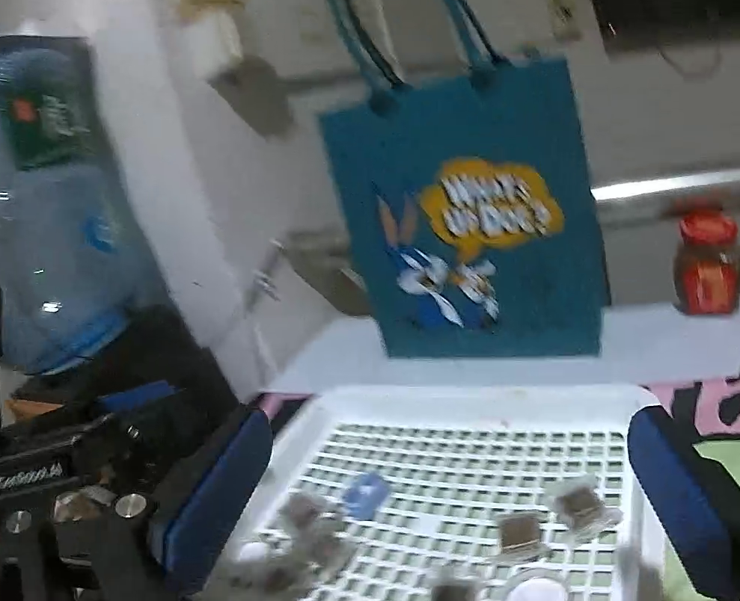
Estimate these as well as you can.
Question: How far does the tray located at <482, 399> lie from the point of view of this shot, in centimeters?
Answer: About 37 cm

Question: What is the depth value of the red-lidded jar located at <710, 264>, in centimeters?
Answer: About 37 cm

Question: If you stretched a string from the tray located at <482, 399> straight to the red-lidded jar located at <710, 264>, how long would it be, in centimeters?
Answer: About 27 cm

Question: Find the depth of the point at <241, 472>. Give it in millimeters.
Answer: About 100 mm

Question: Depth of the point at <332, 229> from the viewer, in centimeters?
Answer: About 64 cm

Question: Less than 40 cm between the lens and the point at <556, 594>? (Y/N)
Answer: Y

